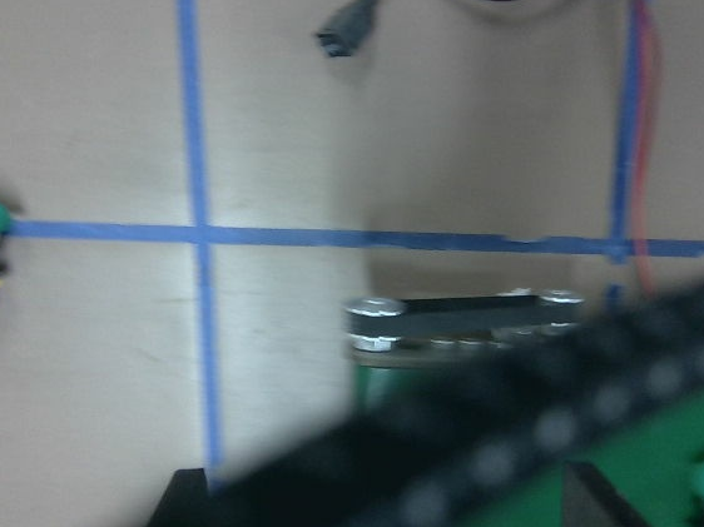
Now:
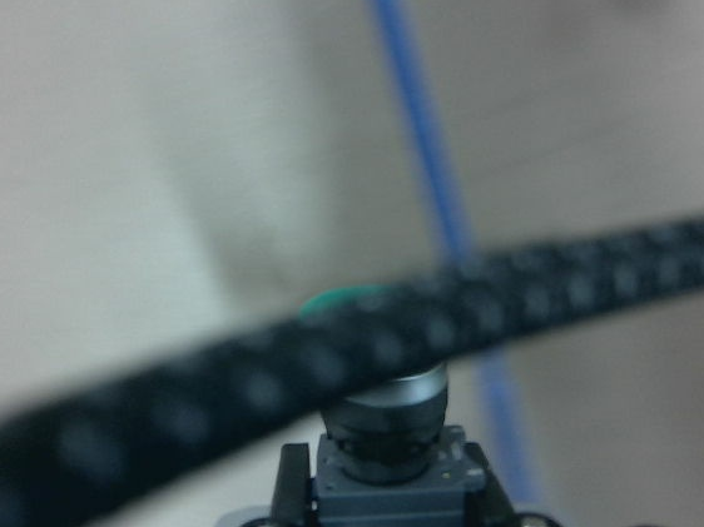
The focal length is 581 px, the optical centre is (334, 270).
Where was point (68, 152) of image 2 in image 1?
out of view
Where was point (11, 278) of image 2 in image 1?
out of view
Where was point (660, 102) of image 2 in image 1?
[337, 145]
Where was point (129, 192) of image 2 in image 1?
out of view
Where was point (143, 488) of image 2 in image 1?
on the gripper
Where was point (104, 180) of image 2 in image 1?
out of view
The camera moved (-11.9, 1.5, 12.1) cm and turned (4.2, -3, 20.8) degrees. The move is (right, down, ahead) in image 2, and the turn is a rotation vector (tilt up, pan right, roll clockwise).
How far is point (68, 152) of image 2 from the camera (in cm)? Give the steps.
Match in image 1: out of view, so can't triangulate
Depth by eye: about 21.4 cm
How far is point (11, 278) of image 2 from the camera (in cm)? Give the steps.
Match in image 1: out of view, so can't triangulate
Depth by eye: about 22.2 cm
